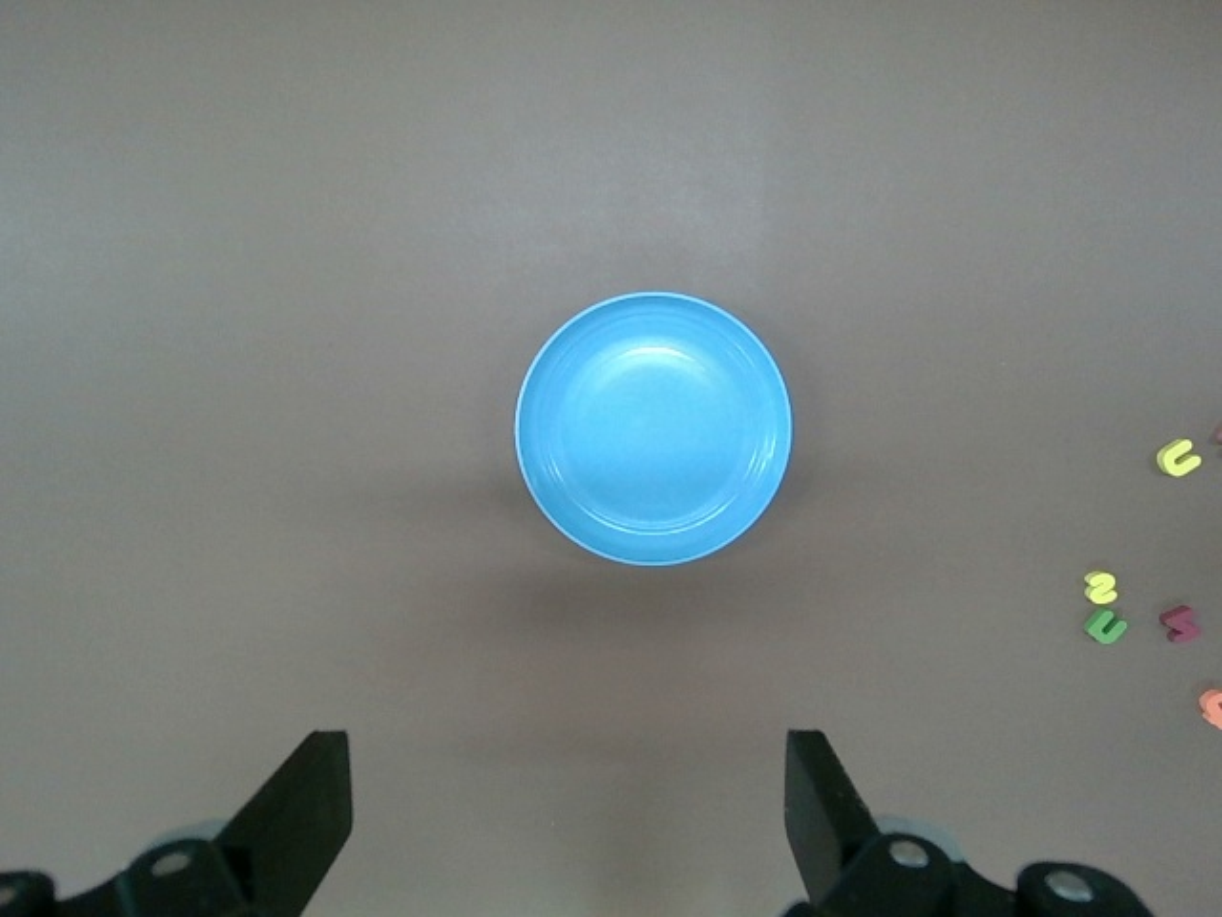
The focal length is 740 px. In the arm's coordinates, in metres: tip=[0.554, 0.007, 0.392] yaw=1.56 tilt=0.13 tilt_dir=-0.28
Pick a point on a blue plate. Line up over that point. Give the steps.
Blue plate: pixel (655, 430)
Spot straight below the gripper: (621, 437)
Offset right in the picture ≈ 0.025 m
Offset up in the picture ≈ 0.004 m
Picture right, in the arm's axes = (cos(yaw), sin(yaw)) = (cos(1.56), sin(1.56)) = (0.011, 1.000)
Picture up, in the arm's axes = (-sin(yaw), cos(yaw)) = (-1.000, 0.011)
Move = offset right · picture right + offset up · picture up = 0.025 · (0.011, 1.000) + 0.004 · (-1.000, 0.011) = (-0.004, 0.025) m
Target = tip + move = (0.554, 0.007) + (-0.004, 0.025) = (0.550, 0.032) m
Distance to move = √((-0.004)² + 0.025²) = 0.025 m
Already lined up (within 0.02 m)? 0.025 ≥ 0.02, so no
